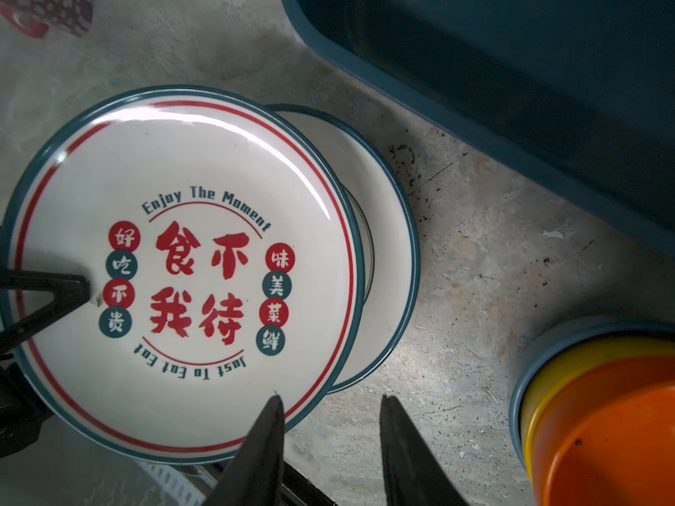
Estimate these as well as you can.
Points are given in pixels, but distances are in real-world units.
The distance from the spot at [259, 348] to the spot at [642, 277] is 9.4 inches.
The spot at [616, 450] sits 6.5 inches from the camera.
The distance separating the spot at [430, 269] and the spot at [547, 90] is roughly 4.8 inches.
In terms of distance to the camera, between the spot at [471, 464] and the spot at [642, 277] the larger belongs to the spot at [471, 464].
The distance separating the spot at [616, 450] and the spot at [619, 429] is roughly 0.5 inches.
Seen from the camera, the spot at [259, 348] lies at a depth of 7.2 inches.
